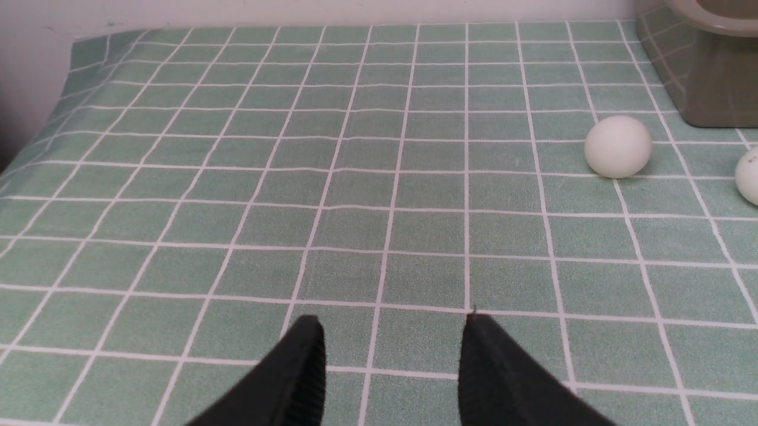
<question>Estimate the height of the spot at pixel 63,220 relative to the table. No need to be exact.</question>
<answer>approximately 0 cm</answer>
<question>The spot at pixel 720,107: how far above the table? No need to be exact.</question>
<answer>approximately 2 cm</answer>
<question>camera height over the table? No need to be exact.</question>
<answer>approximately 24 cm</answer>
